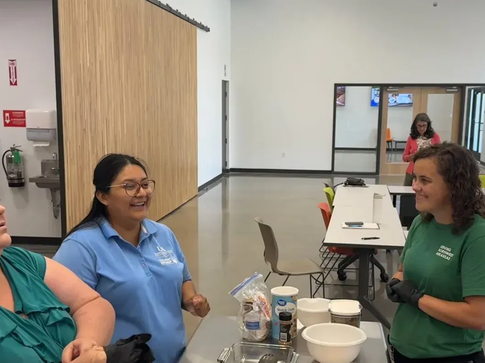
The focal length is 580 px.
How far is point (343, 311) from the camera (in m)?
2.170
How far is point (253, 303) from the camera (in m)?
2.061
